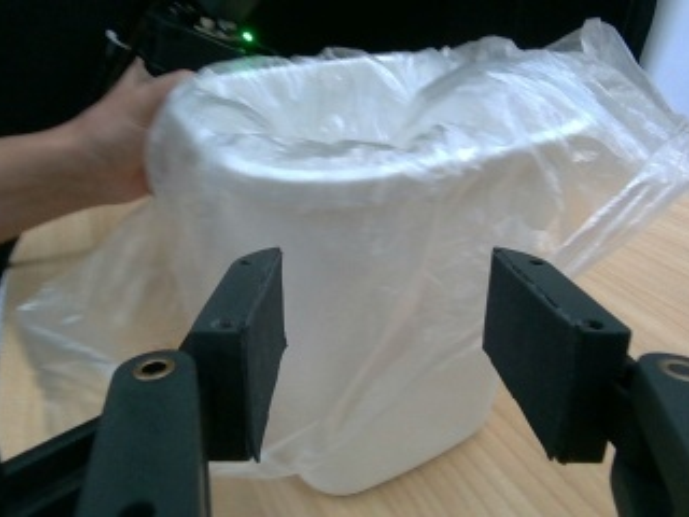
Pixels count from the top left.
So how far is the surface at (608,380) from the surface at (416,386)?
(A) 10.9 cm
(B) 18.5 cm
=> (A) 10.9 cm
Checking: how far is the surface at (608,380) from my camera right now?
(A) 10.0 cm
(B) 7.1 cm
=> (B) 7.1 cm
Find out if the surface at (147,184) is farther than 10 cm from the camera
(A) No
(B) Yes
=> (B) Yes
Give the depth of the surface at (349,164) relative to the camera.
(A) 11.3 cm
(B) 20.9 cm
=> (A) 11.3 cm
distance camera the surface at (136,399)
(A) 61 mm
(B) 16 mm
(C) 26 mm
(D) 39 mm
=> (A) 61 mm
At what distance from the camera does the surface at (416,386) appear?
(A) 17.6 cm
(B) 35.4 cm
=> (A) 17.6 cm
